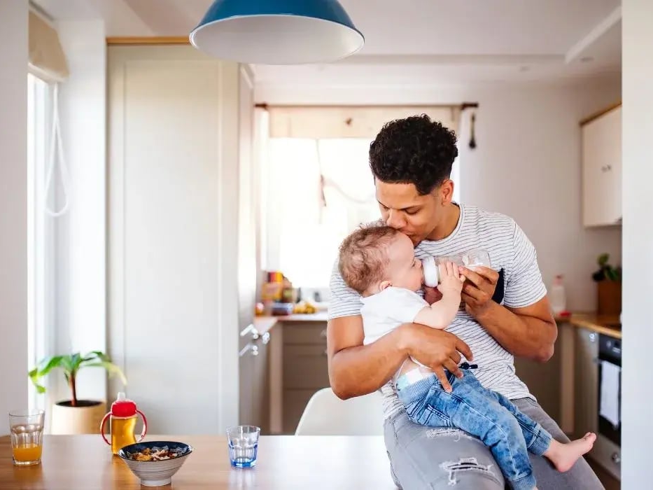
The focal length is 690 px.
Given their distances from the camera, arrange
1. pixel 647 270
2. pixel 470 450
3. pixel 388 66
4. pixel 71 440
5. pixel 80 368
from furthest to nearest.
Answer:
pixel 388 66, pixel 80 368, pixel 647 270, pixel 71 440, pixel 470 450

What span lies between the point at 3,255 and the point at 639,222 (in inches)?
78.3

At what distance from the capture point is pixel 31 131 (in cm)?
313

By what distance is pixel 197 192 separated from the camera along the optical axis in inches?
131

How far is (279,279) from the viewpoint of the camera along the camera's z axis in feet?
17.2

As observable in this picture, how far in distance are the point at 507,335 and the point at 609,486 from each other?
2811 mm

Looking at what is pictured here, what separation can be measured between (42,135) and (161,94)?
57 centimetres

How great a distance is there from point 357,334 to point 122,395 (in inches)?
24.1

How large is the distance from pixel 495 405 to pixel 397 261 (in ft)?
1.21

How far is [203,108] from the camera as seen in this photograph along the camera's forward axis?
3.32m

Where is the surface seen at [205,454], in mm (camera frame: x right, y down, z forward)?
(-299, 517, 1711)

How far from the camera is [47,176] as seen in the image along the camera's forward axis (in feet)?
10.5

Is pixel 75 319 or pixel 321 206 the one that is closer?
pixel 75 319

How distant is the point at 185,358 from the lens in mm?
3334

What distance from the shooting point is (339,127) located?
201 inches

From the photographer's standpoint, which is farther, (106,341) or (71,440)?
(106,341)

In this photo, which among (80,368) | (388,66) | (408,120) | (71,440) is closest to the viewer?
(408,120)

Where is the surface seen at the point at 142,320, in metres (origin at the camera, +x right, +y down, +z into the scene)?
(-0.88, 0.36, 3.33)

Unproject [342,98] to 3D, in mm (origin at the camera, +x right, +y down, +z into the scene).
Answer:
(122, -1113, 5261)

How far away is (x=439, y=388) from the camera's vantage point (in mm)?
1428

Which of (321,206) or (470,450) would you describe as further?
(321,206)

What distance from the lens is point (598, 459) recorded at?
161 inches

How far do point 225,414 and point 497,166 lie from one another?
2861 mm
